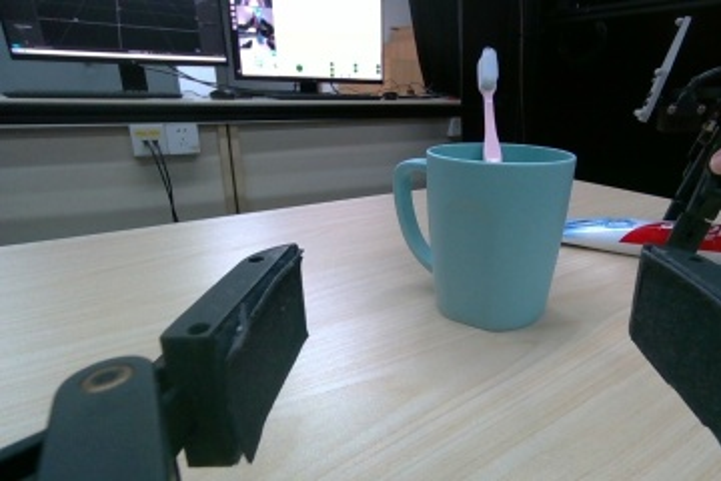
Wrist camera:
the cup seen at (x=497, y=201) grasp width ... 11 cm
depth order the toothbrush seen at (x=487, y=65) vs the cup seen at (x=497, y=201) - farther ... The toothbrush
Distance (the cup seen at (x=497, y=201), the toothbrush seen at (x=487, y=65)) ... 12 cm
